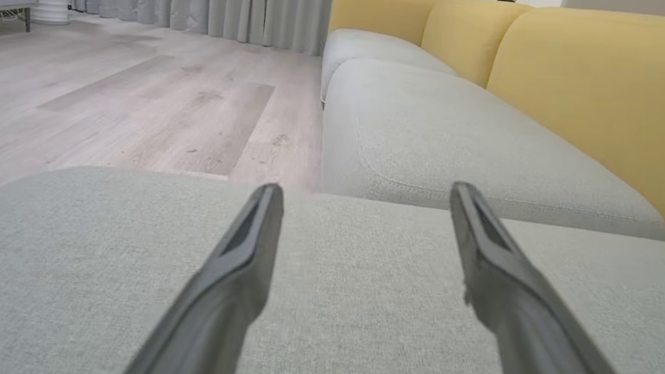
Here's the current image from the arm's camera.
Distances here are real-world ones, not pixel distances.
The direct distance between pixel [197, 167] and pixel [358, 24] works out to 72.1 inches.
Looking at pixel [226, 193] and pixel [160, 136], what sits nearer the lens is pixel [226, 193].
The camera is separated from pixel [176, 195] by 15.8 inches.
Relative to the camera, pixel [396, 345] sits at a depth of 10.1 inches.
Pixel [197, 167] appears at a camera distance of 49.8 inches.
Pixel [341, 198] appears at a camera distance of 17.8 inches.
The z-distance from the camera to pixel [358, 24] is 105.9 inches.
